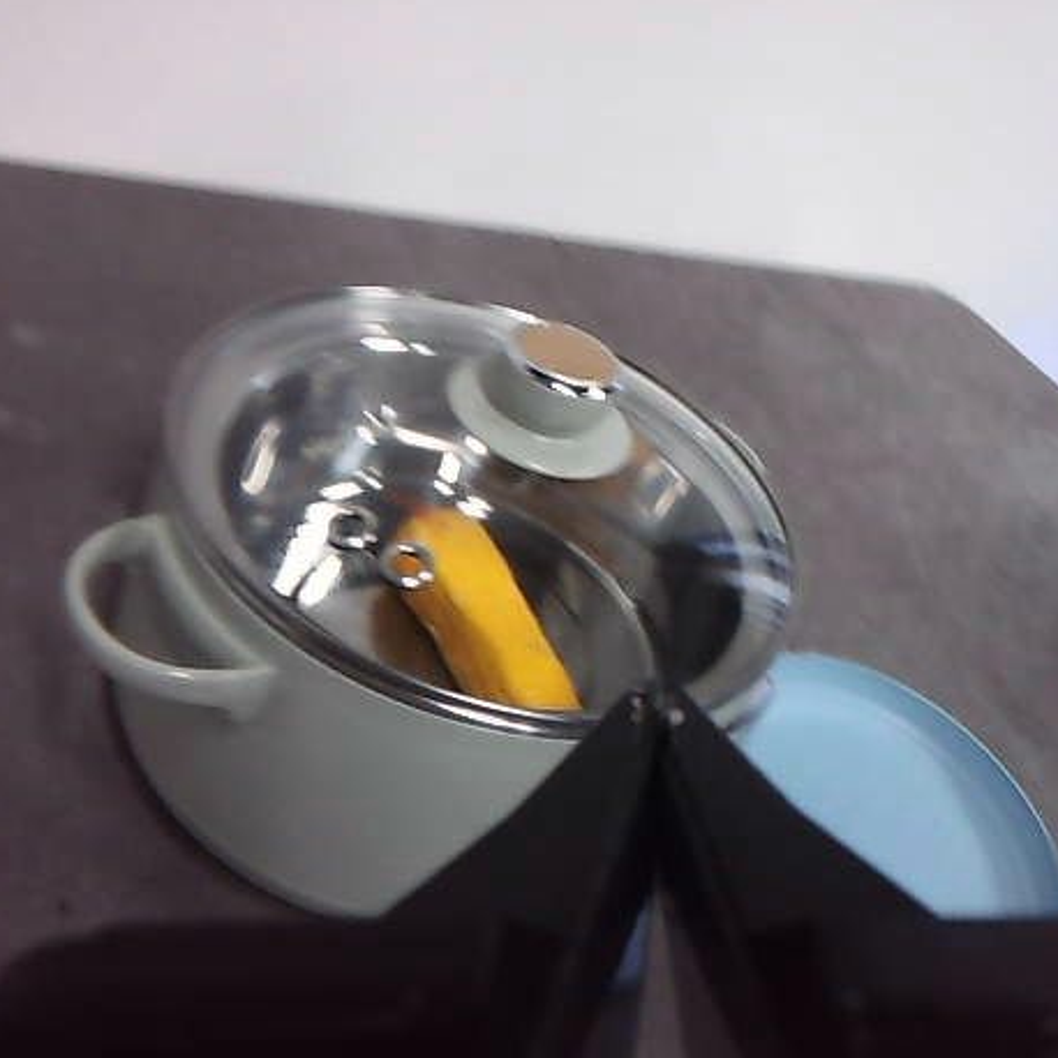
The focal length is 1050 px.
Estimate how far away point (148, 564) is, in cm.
32.5
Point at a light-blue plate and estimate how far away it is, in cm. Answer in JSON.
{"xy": [860, 751], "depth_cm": 54.8}
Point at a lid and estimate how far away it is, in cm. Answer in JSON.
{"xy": [393, 456], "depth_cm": 45.8}
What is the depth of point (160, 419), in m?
0.540
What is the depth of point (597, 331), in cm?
80.5
